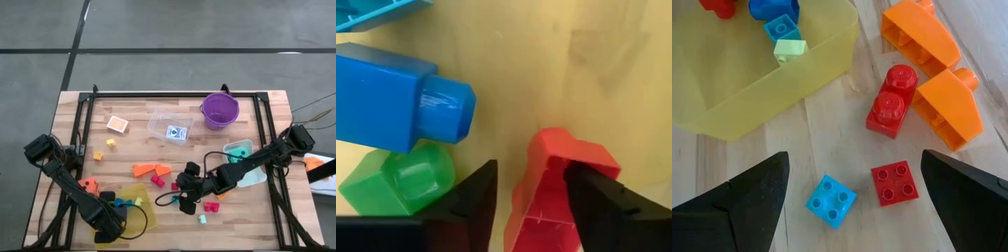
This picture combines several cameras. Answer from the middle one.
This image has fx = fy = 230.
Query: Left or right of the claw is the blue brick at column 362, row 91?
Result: left
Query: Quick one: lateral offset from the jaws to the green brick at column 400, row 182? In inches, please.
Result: left by 2.2 in
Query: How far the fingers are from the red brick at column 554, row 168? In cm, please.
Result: 1.2 cm
